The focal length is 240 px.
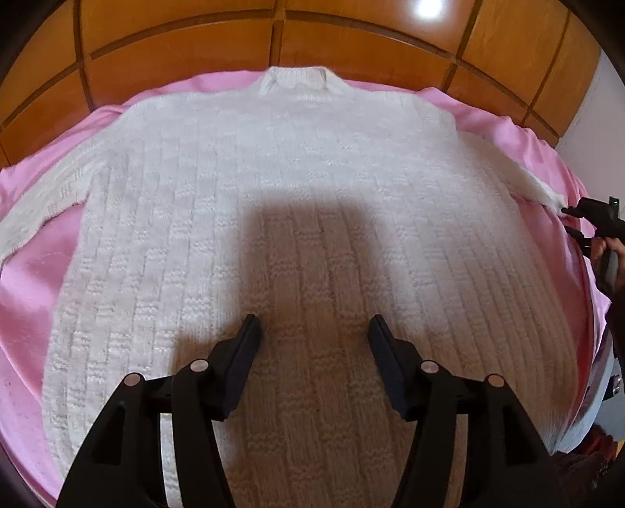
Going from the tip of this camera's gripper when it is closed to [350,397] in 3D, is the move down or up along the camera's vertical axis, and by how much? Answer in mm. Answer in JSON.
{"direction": "down", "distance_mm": 32}

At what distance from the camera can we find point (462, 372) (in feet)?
0.375

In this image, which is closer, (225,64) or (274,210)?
(274,210)

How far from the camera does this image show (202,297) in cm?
12.1

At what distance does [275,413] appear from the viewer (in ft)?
0.313

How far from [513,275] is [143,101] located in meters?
0.473

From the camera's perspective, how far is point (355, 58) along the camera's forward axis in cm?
33.0

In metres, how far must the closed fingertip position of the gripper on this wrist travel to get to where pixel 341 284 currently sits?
0.028

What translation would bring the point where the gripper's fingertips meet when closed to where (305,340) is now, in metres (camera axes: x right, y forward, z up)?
(-0.003, -0.014, -0.005)

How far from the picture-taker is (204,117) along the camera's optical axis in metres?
0.214

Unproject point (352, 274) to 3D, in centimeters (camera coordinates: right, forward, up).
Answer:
(2.4, 13.9, -0.8)

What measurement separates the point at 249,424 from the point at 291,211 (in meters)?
0.131

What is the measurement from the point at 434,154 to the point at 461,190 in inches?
2.27

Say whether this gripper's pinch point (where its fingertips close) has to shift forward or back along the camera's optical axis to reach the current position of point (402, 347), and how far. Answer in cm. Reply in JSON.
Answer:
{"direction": "back", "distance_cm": 4.3}

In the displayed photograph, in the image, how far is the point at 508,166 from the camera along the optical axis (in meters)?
0.292

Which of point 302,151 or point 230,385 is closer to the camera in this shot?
point 230,385

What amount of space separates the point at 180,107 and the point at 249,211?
214 mm

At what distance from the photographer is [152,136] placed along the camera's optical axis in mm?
191

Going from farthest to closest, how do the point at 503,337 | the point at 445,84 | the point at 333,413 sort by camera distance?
the point at 445,84, the point at 503,337, the point at 333,413

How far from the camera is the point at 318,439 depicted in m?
0.090

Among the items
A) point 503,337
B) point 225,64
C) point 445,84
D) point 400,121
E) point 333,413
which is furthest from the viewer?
point 445,84

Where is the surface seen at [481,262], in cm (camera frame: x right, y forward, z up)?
(13.9, 16.2, -0.1)

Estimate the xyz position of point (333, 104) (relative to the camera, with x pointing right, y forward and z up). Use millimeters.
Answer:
(28, 255, 198)

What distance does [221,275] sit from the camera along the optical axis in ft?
0.426

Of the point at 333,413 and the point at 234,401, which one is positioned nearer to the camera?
the point at 234,401

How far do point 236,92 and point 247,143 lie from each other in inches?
5.46

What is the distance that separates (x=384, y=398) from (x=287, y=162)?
0.592 feet
